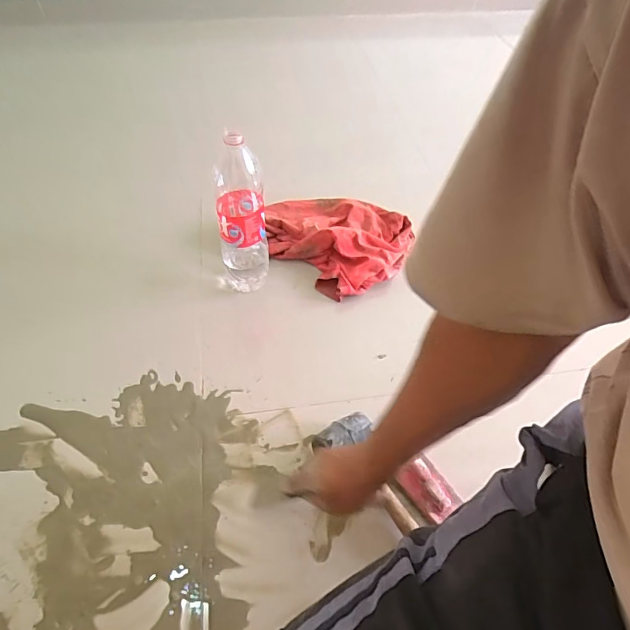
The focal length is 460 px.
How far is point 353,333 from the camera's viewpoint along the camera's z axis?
34.20 inches

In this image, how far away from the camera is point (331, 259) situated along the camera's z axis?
3.141 feet

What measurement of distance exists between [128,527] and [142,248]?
0.943 metres

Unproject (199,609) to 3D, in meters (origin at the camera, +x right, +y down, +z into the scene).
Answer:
(-0.143, 0.365, 0.574)

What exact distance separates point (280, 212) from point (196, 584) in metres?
0.729

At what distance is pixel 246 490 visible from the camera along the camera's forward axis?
66.4cm

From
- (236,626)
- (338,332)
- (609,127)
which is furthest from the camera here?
(338,332)

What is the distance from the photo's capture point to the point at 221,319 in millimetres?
868

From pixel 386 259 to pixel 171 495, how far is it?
58.0 cm

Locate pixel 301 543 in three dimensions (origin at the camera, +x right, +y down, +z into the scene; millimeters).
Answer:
(-19, 309, 626)

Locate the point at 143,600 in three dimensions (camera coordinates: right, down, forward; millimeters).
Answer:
(-214, 355, 576)

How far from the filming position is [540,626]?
0.972 ft

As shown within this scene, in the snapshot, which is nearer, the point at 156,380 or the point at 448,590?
the point at 448,590

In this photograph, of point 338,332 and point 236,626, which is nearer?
point 236,626

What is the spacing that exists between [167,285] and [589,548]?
2.710 feet

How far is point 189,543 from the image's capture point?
24.39 inches

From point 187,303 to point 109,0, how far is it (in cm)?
155.5

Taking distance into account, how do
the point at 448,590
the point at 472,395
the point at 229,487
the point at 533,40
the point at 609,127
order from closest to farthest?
the point at 609,127
the point at 533,40
the point at 448,590
the point at 472,395
the point at 229,487

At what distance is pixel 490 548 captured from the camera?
12.83 inches

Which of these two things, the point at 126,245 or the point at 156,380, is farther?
the point at 126,245

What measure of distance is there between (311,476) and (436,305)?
11.57 inches

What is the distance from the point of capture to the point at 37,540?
619 millimetres

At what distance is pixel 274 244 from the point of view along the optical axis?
97.5 cm
